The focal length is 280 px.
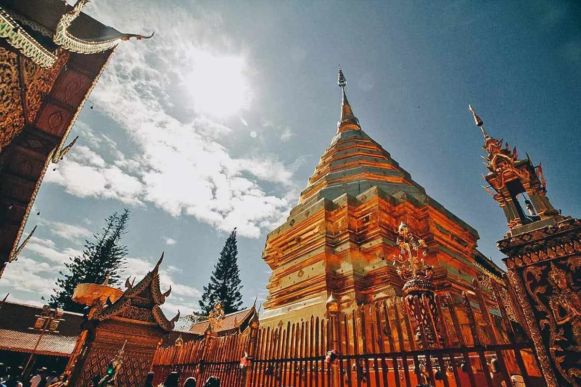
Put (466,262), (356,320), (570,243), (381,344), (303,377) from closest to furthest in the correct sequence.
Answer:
1. (570,243)
2. (381,344)
3. (356,320)
4. (303,377)
5. (466,262)

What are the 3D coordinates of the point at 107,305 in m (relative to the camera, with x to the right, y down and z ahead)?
(-4.41, 2.72, 6.75)

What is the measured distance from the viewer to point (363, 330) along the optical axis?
126 inches

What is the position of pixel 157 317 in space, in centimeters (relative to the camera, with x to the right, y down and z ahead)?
(-339, 317, 713)

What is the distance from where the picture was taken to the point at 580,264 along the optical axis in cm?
213

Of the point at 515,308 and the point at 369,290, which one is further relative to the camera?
the point at 369,290

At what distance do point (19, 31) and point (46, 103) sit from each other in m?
2.52

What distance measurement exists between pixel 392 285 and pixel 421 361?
2807 millimetres

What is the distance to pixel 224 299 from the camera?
32906 millimetres

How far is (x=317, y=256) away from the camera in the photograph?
7.20 meters

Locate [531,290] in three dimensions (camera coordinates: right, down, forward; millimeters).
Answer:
(1951, 783, 2264)

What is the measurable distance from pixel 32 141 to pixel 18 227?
153 centimetres

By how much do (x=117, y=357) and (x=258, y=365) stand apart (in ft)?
13.0

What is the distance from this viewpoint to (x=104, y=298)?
8289mm

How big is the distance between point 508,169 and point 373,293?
3.55 metres

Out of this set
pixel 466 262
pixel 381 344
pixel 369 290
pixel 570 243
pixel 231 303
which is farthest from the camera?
pixel 231 303

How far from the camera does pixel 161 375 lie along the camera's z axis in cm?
730

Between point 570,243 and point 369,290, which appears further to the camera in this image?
point 369,290

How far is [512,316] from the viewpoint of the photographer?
310 centimetres

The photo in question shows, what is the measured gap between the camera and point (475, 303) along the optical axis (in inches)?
231

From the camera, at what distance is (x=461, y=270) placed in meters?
7.21

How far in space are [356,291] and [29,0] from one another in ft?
22.1

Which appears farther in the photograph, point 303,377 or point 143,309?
point 143,309
